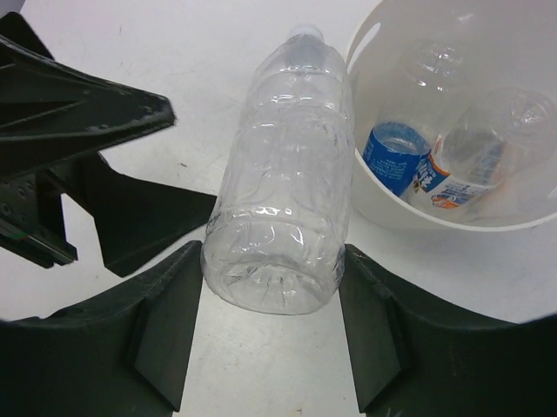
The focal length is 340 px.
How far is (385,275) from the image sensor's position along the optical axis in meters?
0.105

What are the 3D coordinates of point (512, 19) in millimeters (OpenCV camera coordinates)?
(182, -145, 262)

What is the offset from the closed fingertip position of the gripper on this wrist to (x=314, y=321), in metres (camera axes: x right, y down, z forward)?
(0.054, 0.134, 0.307)

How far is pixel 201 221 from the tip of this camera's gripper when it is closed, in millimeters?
72

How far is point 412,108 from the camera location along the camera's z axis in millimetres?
353

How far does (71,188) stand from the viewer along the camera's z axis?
20.8 cm

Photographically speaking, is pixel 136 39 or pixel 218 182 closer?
pixel 218 182

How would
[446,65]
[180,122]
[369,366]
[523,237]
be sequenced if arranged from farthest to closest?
[180,122]
[523,237]
[446,65]
[369,366]

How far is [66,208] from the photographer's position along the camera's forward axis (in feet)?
1.723

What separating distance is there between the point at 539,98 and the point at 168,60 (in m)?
0.485

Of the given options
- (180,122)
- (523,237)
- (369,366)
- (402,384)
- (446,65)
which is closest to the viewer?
(402,384)

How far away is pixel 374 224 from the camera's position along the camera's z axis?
46.0cm

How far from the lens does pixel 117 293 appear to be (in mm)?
89

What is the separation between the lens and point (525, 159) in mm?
297

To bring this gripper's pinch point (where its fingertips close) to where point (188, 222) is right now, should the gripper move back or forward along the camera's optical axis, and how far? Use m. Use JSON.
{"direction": "forward", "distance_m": 0.055}

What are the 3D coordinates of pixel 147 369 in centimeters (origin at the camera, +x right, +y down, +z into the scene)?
(-3.2, 4.0, 8.4)

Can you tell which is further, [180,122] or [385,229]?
[180,122]

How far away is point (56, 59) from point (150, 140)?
0.228m

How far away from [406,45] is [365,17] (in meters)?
0.073

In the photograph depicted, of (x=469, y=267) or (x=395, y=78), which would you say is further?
(x=469, y=267)

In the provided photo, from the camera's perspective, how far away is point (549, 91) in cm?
27.4

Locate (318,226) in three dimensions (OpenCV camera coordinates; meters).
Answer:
(0.016, 0.007, 0.129)

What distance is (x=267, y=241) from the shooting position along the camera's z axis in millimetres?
124

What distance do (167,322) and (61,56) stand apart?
63.3cm

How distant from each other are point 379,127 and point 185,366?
326 mm

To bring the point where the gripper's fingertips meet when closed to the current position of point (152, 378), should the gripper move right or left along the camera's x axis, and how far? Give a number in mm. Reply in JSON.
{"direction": "left", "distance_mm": 29}

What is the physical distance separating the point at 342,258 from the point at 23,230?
14.4 cm
